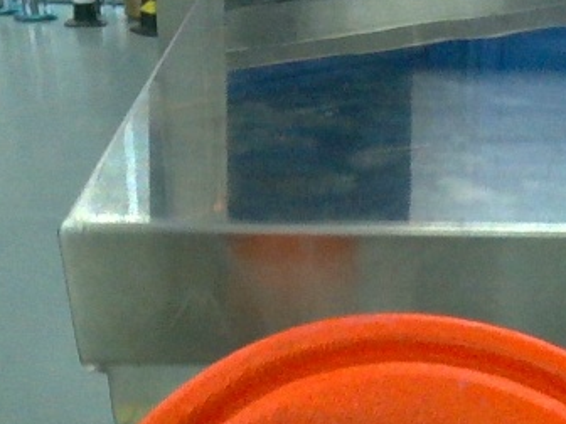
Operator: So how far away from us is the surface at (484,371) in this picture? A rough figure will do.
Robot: 7cm
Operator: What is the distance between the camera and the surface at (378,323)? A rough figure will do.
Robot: 8cm
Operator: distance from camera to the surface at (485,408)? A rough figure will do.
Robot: 7cm
